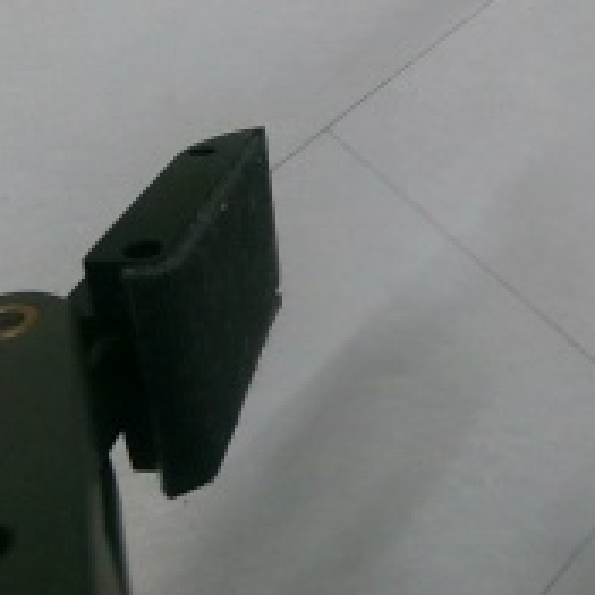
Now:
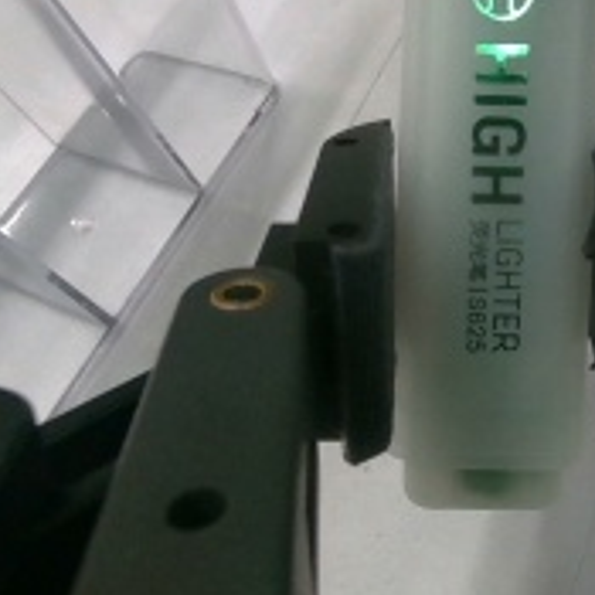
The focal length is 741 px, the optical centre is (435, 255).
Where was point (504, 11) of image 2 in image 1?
out of view
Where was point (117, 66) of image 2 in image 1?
out of view
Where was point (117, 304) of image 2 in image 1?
out of view
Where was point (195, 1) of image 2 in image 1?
out of view
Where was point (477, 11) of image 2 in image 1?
out of view
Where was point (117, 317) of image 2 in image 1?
out of view
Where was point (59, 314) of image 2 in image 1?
out of view
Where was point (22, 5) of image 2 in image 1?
out of view
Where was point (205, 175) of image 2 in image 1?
out of view
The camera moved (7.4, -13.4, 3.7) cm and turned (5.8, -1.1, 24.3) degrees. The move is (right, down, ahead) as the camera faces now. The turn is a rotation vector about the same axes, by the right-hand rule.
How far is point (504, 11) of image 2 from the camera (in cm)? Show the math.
In image 1: out of view, so can't triangulate
Estimated depth ≈ 7.9 cm
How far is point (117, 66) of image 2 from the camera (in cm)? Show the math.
In image 1: out of view, so can't triangulate
Estimated depth ≈ 16.1 cm
